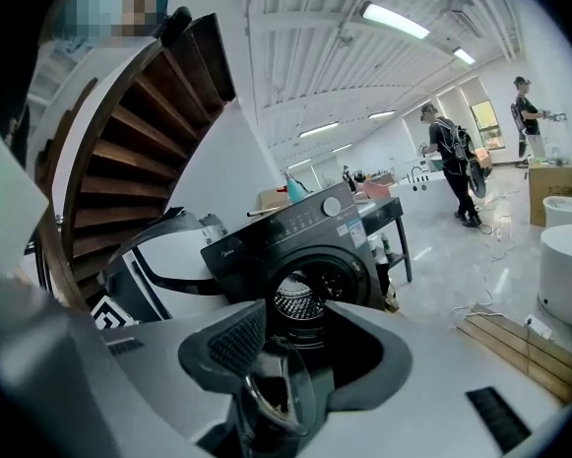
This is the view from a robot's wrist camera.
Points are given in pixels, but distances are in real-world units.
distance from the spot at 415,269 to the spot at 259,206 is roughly 2.02 metres
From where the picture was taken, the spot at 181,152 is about 1.45 metres away.
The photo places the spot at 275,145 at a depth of 4.10 metres.
